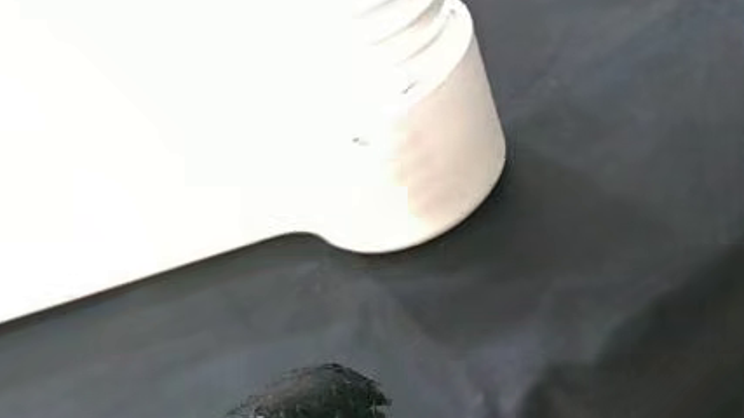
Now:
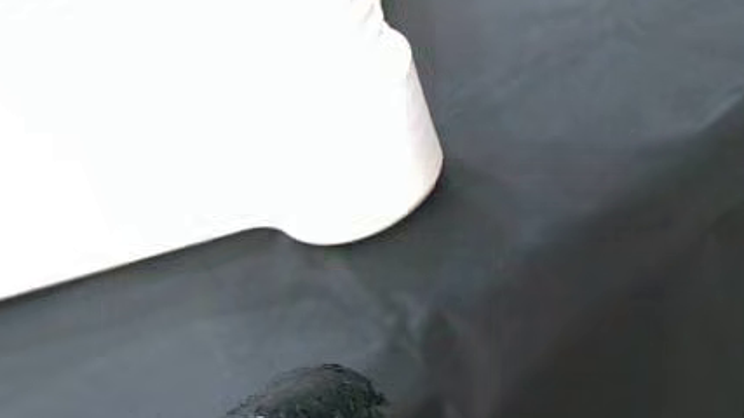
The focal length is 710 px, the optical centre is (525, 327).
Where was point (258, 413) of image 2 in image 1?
on the gripper
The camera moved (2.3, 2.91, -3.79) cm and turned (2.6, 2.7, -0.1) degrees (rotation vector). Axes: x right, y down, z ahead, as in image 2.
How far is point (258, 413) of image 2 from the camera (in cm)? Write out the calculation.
Same point in image 1: it moves with the camera, so can't triangulate
Depth ~ 8.1 cm
